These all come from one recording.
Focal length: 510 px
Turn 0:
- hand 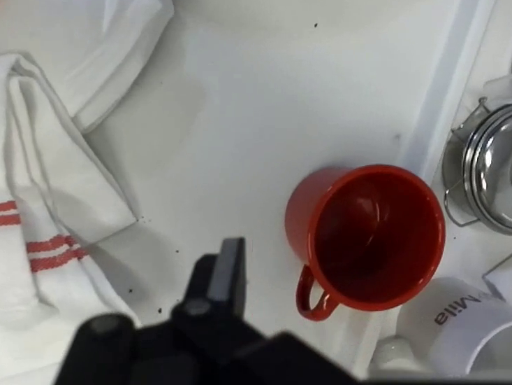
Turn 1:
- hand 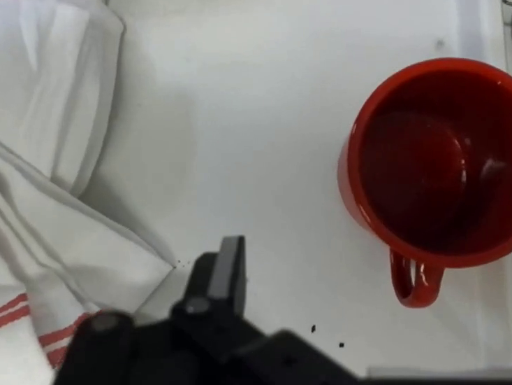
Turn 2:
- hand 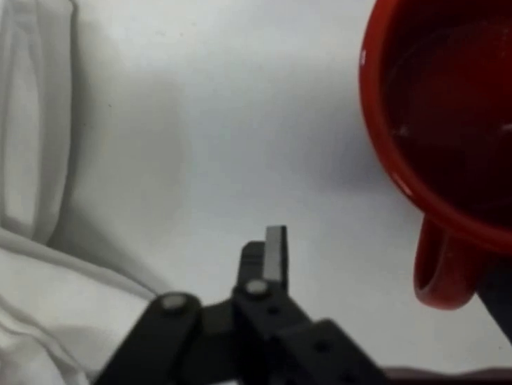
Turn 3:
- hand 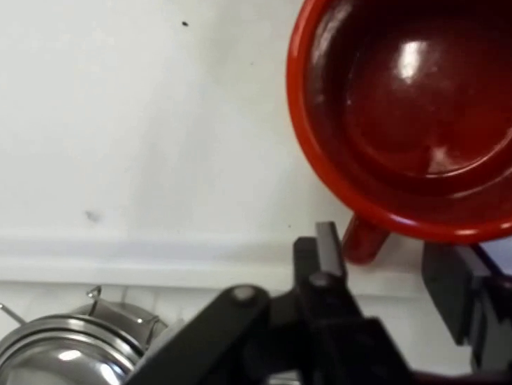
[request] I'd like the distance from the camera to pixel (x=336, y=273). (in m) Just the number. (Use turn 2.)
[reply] 0.209
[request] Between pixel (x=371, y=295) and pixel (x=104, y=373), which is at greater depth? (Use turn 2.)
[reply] pixel (x=371, y=295)
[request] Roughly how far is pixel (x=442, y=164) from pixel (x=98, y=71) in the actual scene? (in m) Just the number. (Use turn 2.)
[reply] 0.152
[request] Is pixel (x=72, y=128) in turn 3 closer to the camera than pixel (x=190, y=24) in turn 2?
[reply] Nope.
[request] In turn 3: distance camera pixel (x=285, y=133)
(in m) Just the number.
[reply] 0.233
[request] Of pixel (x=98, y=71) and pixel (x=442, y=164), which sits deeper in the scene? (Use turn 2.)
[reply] pixel (x=98, y=71)
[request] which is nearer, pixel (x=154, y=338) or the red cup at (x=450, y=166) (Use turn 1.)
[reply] pixel (x=154, y=338)
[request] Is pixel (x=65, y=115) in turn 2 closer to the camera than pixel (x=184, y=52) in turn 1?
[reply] Yep.
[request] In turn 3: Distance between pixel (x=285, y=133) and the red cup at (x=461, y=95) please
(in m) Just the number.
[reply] 0.078
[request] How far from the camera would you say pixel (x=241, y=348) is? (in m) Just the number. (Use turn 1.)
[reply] 0.096
